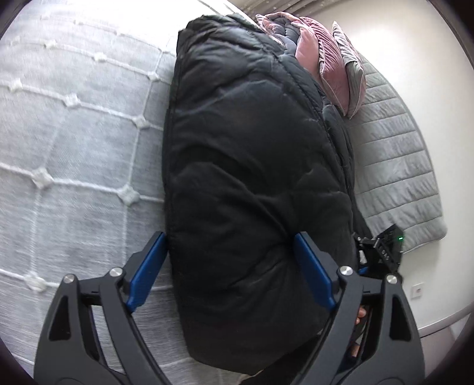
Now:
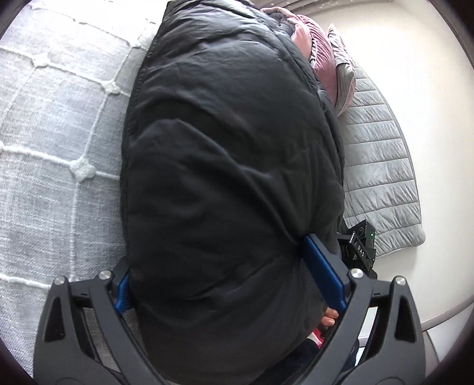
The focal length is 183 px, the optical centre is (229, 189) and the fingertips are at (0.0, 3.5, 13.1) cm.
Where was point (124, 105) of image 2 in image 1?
[155, 137]
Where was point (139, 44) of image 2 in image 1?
[158, 77]
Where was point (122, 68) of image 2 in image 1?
[148, 102]
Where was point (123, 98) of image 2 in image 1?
[154, 131]
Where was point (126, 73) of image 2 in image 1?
[152, 106]
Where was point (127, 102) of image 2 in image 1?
[158, 136]
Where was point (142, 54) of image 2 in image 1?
[163, 87]
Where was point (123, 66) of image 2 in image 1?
[148, 100]
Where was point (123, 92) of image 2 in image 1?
[152, 125]
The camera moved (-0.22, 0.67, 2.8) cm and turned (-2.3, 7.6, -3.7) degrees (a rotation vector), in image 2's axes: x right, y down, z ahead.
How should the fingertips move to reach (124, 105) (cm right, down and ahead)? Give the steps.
Match in image 1: (155, 137)
Lens distortion: too large to triangulate
Depth by eye ~ 11.3 cm
Right of the camera ~ -8.0 cm
Down from the camera ~ -6.5 cm
Offset = (right, down, depth) - fingertips = (-8.0, -6.5, 11.3) - (0.0, 3.5, 13.1) = (-8.0, -10.0, -1.8) cm
If I closed now, would that point be between the fingertips? no
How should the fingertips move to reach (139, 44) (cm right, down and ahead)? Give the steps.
Match in image 1: (158, 77)
Lens distortion: too large to triangulate
Depth by eye ~ 12.6 cm
Right of the camera ~ -9.3 cm
Down from the camera ~ -14.9 cm
Offset = (right, down, depth) - fingertips = (-9.3, -14.9, 12.6) - (0.0, 3.5, 13.1) = (-9.3, -18.4, -0.5) cm
If I closed now, would that point be between the fingertips? no
